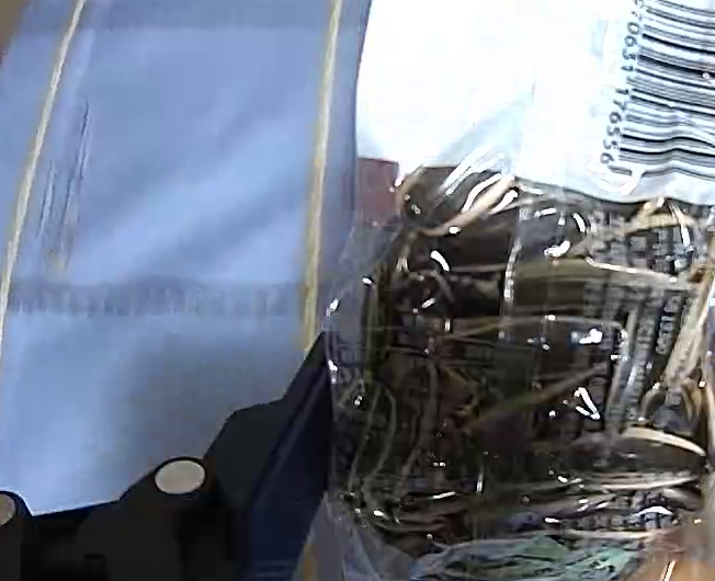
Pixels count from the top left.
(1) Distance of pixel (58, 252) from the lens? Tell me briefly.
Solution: Pixel (58, 252) sits 312 mm from the camera.
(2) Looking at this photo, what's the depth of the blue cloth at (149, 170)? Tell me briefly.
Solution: In camera coordinates, the blue cloth at (149, 170) has a depth of 325 mm.
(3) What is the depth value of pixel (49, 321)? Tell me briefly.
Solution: The z-distance from the camera to pixel (49, 321) is 301 mm.
